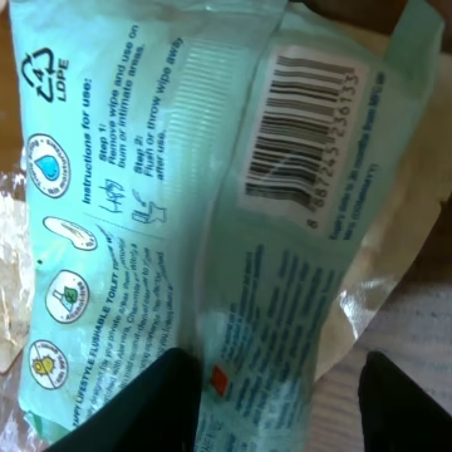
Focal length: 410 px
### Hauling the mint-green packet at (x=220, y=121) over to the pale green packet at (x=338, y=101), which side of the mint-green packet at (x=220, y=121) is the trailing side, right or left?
left

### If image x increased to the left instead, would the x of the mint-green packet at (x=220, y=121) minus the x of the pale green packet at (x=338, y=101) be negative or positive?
positive

